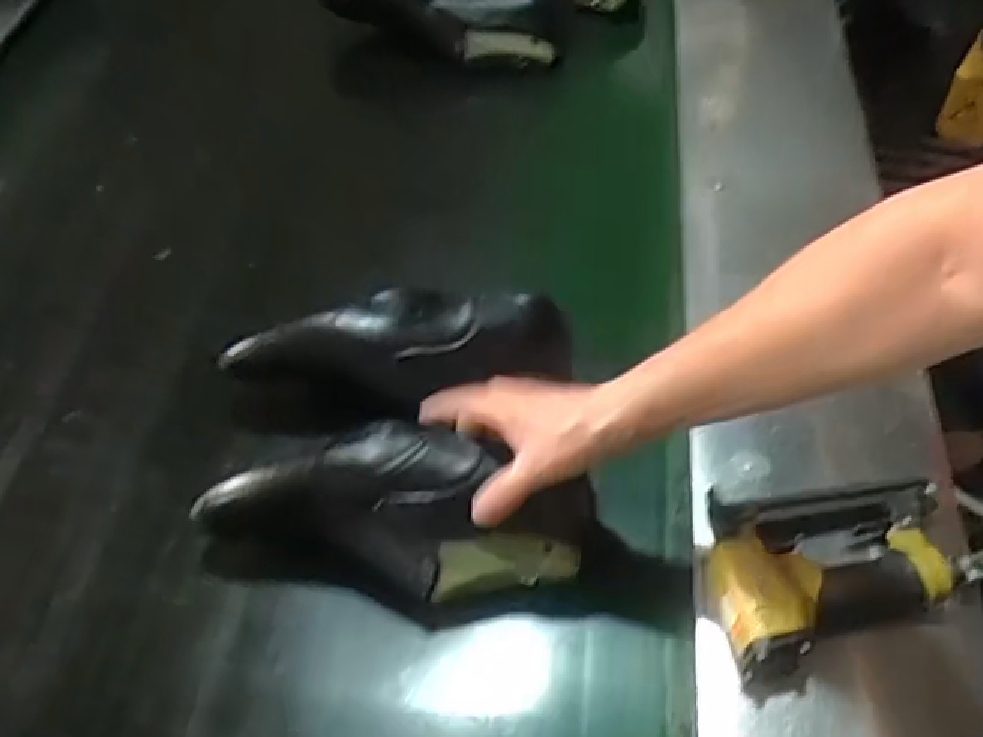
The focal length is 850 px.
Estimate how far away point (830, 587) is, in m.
0.598
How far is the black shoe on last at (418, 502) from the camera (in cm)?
62.1
